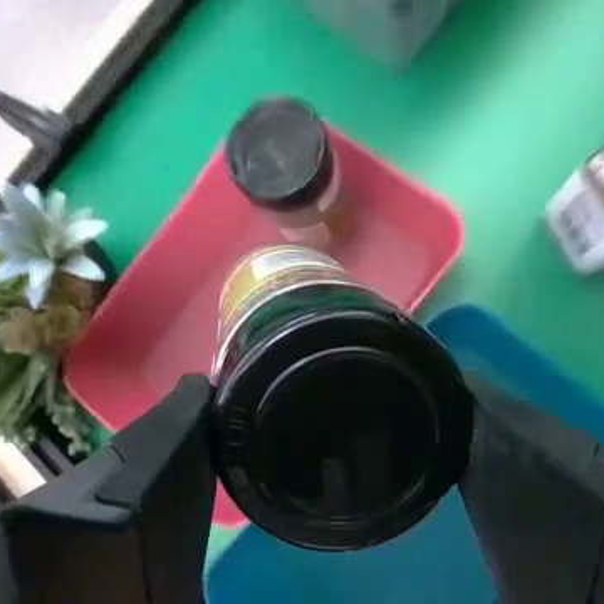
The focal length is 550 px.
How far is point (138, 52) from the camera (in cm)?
35.6
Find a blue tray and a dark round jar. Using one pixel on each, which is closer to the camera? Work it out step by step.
Blue tray: pixel (423, 569), depth ≈ 29.2 cm
Dark round jar: pixel (346, 405), depth ≈ 8.5 cm
Comparison: 8.5 < 29.2
Closer to the camera: dark round jar
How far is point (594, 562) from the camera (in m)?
0.060
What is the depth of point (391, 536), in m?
0.090
